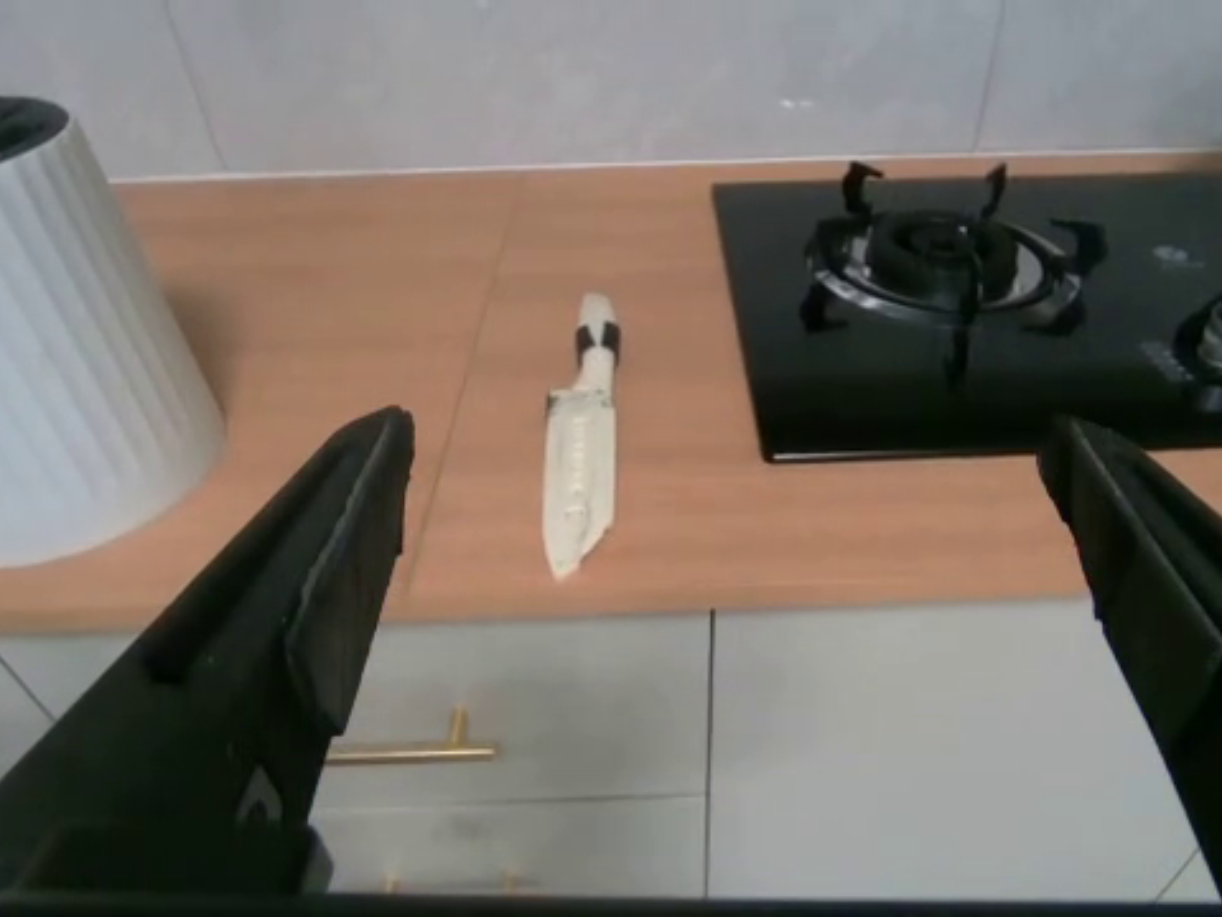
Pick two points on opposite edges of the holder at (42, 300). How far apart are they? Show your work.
Real span ≈ 23.3 cm
Edges: (42, 100), (42, 561)
Span in pixels = 561 - 100 = 461 px
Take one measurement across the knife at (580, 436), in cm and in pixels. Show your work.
Real span ≈ 4.2 cm
Edges: (546, 435), (615, 437)
Span in pixels = √((615 - 546)² + (437 - 435)²) = 69 px
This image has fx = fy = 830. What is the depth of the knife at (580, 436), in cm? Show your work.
Depth = focal length × real span / span in pixels = 830 × 4.2 / 69 = 50.5 cm
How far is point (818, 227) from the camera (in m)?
0.703
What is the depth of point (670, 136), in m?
0.854
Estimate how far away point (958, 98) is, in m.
0.837
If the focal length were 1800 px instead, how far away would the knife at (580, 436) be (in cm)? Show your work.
Depth = focal length × real span / span in pixels = 1800 × 4.2 / 69 = 109.6 cm
